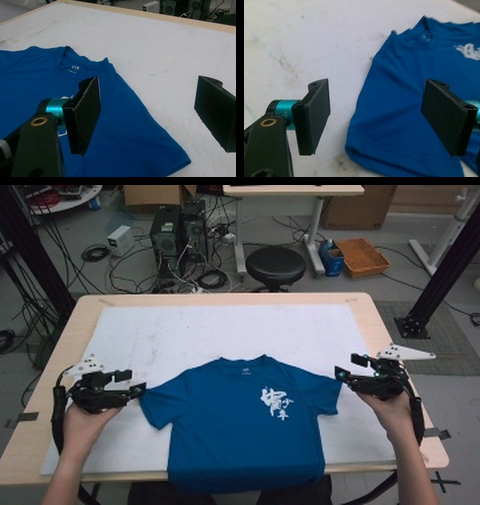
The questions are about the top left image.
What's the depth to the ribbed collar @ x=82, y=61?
Roughly 13.2 inches.
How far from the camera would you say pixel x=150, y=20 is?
Roughly 16.8 inches.
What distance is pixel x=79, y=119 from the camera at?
Roughly 3.0 inches.
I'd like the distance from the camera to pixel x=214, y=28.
Roughly 13.7 inches.
